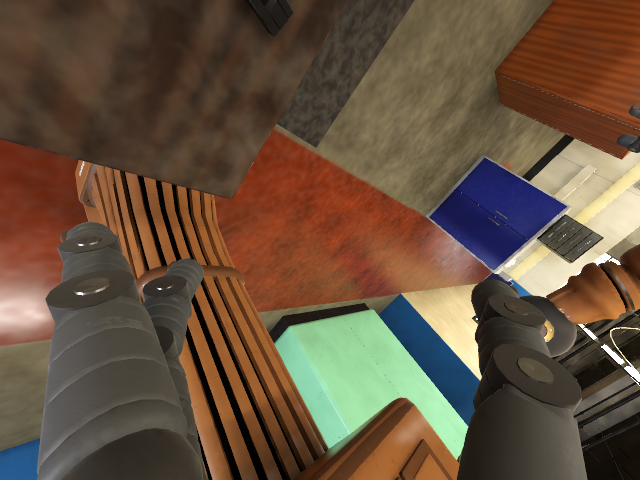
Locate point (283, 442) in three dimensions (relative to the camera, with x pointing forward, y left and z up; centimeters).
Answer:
(45.8, 6.2, -34.6)

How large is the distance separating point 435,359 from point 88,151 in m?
5.588

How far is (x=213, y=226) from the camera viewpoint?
0.811m

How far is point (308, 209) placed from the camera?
6.294 ft

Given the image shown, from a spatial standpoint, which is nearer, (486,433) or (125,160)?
(486,433)

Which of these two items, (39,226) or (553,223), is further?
(553,223)

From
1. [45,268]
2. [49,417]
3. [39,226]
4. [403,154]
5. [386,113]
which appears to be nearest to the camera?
[49,417]

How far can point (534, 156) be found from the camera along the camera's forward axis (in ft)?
13.455

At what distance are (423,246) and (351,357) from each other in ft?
6.638

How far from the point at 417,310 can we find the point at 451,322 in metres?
1.321

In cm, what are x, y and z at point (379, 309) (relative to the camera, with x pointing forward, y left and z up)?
(531.3, -117.7, -137.5)

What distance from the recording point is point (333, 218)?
85.72 inches

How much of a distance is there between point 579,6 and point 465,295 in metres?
8.882

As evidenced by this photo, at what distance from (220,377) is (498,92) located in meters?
2.859

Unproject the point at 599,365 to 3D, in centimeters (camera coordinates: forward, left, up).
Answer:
(945.4, -983.8, -441.8)

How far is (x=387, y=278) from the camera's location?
13.683 ft

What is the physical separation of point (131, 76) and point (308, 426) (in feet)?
1.959

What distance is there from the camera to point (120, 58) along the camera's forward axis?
25.2cm

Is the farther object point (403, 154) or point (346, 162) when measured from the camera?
point (403, 154)

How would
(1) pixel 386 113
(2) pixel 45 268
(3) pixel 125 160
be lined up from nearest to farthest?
(3) pixel 125 160 → (2) pixel 45 268 → (1) pixel 386 113

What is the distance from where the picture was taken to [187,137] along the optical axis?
0.332 m

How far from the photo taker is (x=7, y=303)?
1.188 m

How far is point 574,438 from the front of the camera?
0.063 meters
